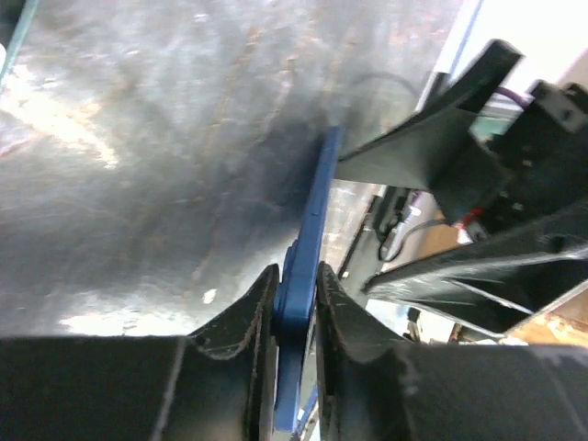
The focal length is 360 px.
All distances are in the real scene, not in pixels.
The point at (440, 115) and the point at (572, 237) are 3.9 inches apart.
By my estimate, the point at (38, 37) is 3.2 inches from the camera.
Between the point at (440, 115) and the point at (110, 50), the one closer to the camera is the point at (110, 50).
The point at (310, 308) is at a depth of 3.7 inches.
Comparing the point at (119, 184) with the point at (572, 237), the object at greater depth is the point at (572, 237).
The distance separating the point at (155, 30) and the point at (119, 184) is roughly 1.8 inches.
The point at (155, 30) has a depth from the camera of 4.1 inches.
